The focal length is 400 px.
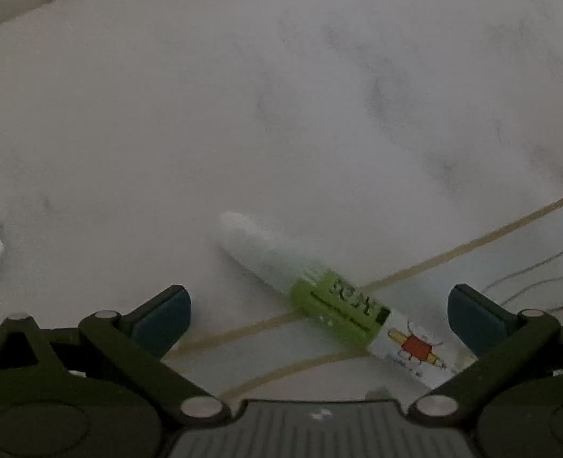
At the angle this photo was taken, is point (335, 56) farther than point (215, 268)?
Yes

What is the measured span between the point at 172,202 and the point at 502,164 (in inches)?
6.63

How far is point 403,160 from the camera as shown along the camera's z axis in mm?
189

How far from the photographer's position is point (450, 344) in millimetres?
149

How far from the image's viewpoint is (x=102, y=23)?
9.64 inches

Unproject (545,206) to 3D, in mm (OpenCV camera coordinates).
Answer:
(136, -9, 176)

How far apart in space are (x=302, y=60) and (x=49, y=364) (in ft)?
0.67

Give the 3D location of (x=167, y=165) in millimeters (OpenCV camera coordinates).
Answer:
(-57, -30, 191)

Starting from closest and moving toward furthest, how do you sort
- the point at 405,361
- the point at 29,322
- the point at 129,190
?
the point at 29,322 → the point at 405,361 → the point at 129,190

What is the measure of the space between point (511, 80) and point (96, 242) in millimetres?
259

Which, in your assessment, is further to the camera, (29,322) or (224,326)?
(224,326)

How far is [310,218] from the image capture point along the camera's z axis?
0.18m

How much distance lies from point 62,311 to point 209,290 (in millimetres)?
71

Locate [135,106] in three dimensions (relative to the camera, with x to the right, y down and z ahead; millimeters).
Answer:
(-83, -67, 208)

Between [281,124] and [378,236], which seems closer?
[378,236]

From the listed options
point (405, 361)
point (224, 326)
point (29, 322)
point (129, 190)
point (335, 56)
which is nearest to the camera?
point (29, 322)

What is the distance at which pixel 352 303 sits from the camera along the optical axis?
5.66 inches

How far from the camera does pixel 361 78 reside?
213 mm

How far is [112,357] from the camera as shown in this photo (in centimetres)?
7.8

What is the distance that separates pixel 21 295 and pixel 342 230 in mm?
158

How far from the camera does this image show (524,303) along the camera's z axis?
0.510ft

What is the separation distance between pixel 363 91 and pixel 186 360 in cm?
16.4

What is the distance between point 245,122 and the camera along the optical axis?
20.1 centimetres
